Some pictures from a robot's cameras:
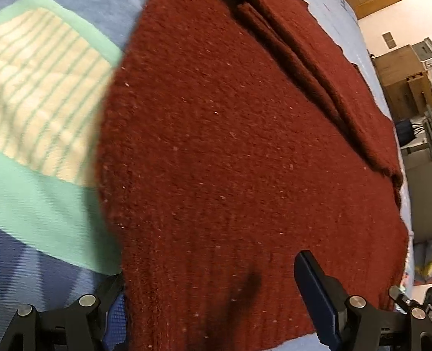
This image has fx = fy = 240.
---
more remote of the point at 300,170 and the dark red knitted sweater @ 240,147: the point at 300,170
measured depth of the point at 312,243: 16.4 cm
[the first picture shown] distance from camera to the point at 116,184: 9.3 cm
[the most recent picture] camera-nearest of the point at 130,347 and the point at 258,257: the point at 130,347
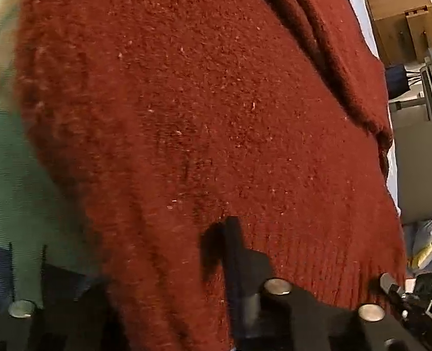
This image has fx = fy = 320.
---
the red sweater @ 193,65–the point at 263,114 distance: 5.5 cm
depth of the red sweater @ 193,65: 13.5 cm
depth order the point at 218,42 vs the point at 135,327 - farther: the point at 218,42
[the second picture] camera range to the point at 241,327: 7.2 cm
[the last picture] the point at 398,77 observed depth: 166.6 cm
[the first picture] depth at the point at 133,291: 8.3 cm
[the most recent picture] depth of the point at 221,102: 14.7 cm
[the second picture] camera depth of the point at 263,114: 17.3 cm
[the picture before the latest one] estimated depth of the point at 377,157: 26.7 cm
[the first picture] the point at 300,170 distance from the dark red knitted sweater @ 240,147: 5.9 cm
